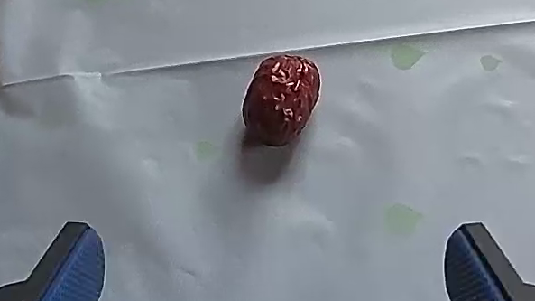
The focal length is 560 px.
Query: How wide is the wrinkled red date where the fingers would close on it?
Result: 1 inch, roughly.
